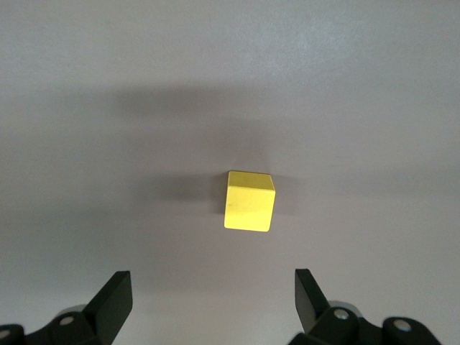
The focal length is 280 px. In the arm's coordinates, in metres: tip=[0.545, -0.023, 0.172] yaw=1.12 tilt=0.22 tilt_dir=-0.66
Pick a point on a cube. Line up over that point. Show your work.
Cube: at (249, 200)
Spot straight below the gripper: (225, 192)
Gap right in the picture ≈ 0.025 m
Gap up in the picture ≈ -0.008 m
Picture right, in the arm's axes = (cos(yaw), sin(yaw)) = (cos(1.12), sin(1.12)) = (0.436, 0.900)
Picture up, in the arm's axes = (-sin(yaw), cos(yaw)) = (-0.900, 0.436)
Move = gap right × picture right + gap up × picture up = 0.025 × (0.436, 0.900) + (-0.008) × (-0.900, 0.436) = (0.018, 0.019) m
Target = tip + move = (0.545, -0.023) + (0.018, 0.019) = (0.563, -0.004) m
Length of the move = √(0.018² + 0.019²) = 0.026 m
Lined up already (within 0.02 m)? 0.026 ≥ 0.02, so no
